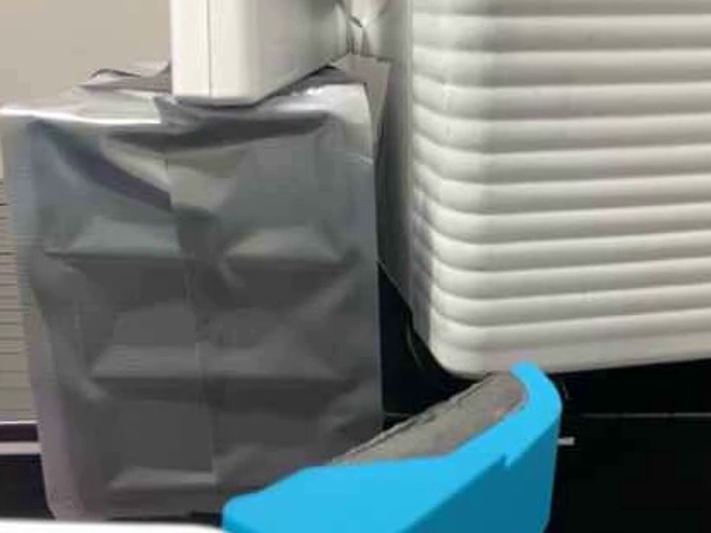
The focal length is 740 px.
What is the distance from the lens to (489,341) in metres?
0.196

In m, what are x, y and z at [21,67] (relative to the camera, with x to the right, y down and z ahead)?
(-0.397, -0.238, 0.959)

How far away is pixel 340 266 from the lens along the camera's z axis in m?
0.202

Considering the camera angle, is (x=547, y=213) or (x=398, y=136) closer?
(x=547, y=213)

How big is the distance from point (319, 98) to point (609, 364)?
106 millimetres

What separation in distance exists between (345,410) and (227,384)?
0.034m

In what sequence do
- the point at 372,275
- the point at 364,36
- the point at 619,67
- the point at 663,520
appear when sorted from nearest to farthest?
1. the point at 619,67
2. the point at 372,275
3. the point at 364,36
4. the point at 663,520

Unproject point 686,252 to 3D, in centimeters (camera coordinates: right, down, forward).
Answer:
(8.8, -0.4, 19.3)

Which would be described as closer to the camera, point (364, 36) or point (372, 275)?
point (372, 275)

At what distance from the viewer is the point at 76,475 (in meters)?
0.228

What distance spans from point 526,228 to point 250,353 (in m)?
0.084

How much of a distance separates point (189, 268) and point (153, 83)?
55mm

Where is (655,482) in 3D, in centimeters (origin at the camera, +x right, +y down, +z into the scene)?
(19.3, 14.0, 46.4)

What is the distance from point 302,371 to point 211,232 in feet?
0.154

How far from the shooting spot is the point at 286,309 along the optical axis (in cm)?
20.7

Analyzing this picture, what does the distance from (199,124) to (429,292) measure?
0.241 feet

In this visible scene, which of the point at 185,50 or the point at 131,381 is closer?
the point at 185,50

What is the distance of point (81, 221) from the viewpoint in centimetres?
19.9

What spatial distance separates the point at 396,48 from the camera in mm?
225

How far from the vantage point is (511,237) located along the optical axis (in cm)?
18.7

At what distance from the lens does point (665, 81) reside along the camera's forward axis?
0.176 m

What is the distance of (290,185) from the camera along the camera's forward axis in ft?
0.636

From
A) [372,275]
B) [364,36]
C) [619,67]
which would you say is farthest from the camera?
[364,36]
